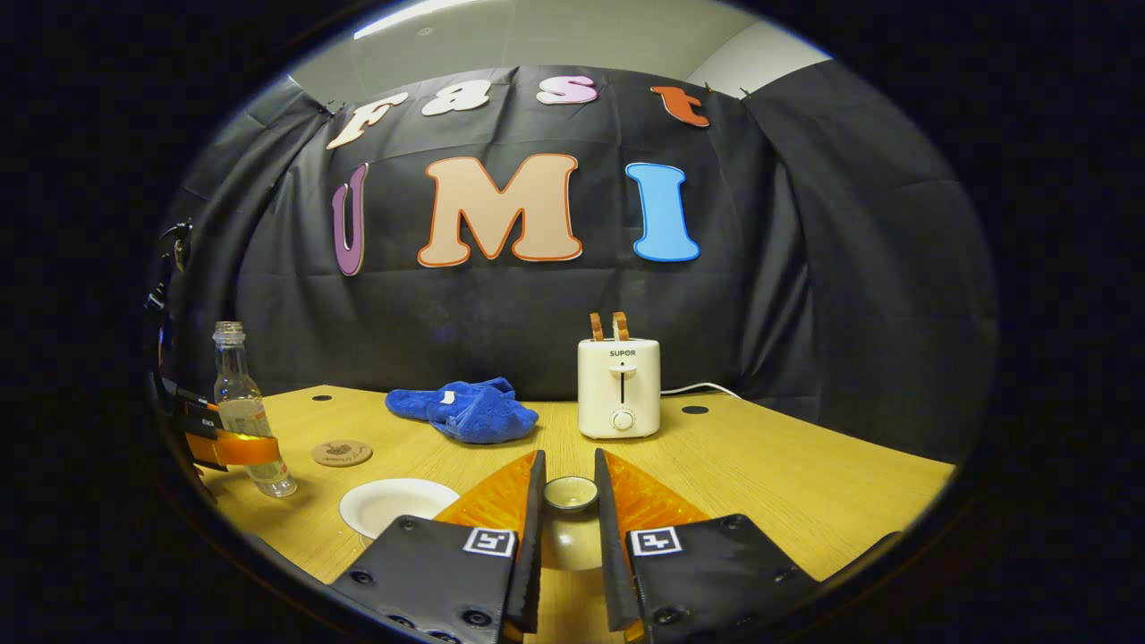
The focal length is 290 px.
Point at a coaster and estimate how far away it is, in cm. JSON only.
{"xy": [351, 457], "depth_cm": 25.6}
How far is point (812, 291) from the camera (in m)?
0.514
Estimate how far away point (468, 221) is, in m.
0.595
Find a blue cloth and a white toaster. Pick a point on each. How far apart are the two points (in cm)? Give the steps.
Blue cloth: at (487, 417), depth ≈ 40.8 cm
White toaster: at (618, 363), depth ≈ 42.1 cm
Gap across the image ≈ 22.2 cm
Depth gap = 42.1 − 40.8 = 1.3 cm
Total distance = √(gap across the image² + depth gap²) = √(22.2² + 1.3²) = 22.2 cm
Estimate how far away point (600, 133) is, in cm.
62.6
